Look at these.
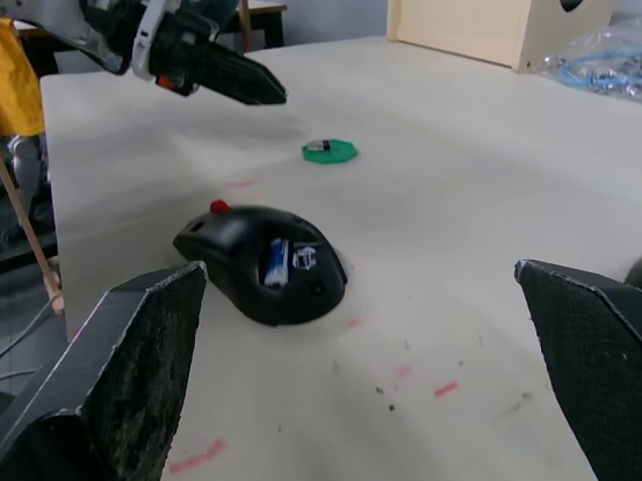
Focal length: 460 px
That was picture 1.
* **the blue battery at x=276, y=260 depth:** 23.0 centimeters
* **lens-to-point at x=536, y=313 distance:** 9.7 centimeters
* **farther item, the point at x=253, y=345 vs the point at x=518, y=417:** the point at x=253, y=345
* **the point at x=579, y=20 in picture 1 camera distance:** 63.7 centimeters
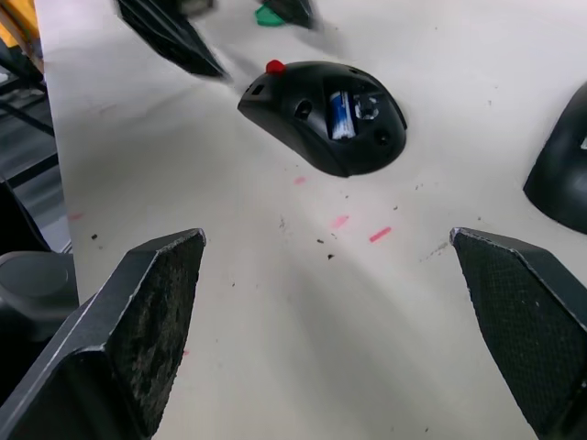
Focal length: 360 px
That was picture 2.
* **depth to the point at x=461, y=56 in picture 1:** 73.9 centimeters
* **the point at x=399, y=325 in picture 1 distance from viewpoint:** 21.7 centimeters
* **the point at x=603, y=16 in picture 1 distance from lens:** 65.7 centimeters
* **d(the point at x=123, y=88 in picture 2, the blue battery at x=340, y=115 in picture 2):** 20.4 centimeters
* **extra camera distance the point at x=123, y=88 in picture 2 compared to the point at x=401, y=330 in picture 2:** 16.2 centimeters
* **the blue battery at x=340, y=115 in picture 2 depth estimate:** 18.5 centimeters
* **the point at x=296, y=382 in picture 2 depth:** 12.7 centimeters
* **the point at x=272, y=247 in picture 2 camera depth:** 16.8 centimeters
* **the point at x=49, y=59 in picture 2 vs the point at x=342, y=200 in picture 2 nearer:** the point at x=342, y=200 in picture 2
